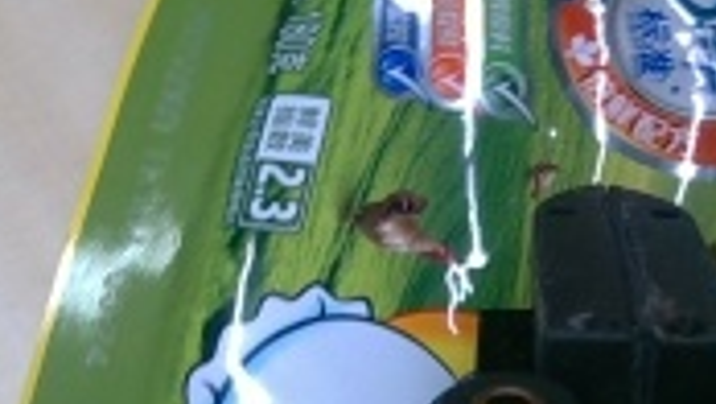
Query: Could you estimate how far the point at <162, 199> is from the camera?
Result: Approximately 13.6 centimeters.
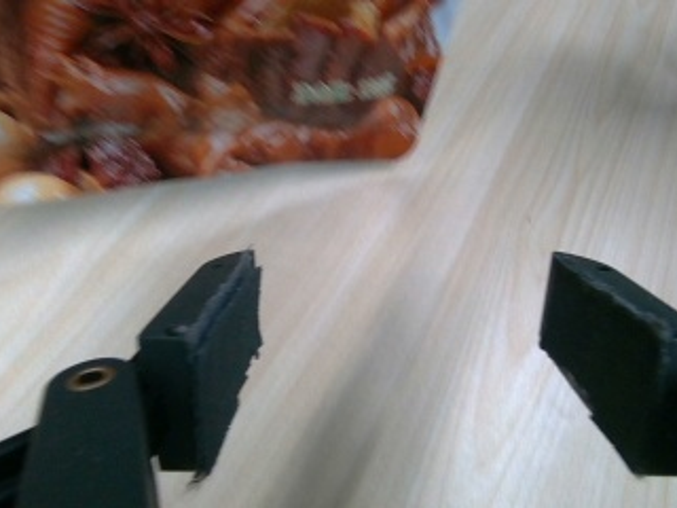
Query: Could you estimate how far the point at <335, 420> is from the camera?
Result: Approximately 15.5 centimeters.
